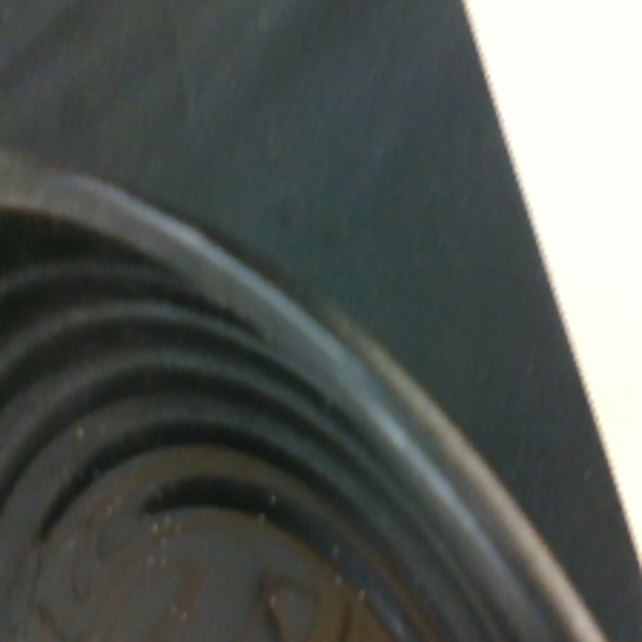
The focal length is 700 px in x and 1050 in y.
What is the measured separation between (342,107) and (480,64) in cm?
6.3

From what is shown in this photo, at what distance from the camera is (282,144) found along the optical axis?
333 mm

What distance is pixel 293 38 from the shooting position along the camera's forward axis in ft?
1.095

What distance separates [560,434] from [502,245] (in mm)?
58

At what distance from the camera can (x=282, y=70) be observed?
0.335m

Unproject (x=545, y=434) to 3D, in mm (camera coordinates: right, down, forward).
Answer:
(89, 31, 293)

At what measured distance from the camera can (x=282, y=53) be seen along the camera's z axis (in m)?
0.335

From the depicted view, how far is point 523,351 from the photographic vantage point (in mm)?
297

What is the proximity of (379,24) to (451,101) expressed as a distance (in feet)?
0.136

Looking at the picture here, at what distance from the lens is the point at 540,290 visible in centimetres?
29.9

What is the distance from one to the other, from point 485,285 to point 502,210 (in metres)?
0.023

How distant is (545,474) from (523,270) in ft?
0.189

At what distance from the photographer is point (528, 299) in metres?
0.299

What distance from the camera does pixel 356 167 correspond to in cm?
32.2

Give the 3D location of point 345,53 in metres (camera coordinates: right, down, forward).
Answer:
(0.006, -0.083, 0.326)

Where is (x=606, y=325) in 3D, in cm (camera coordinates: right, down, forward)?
(11.3, 0.1, 29.2)

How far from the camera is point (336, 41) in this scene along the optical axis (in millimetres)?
327

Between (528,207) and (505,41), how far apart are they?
5.0cm
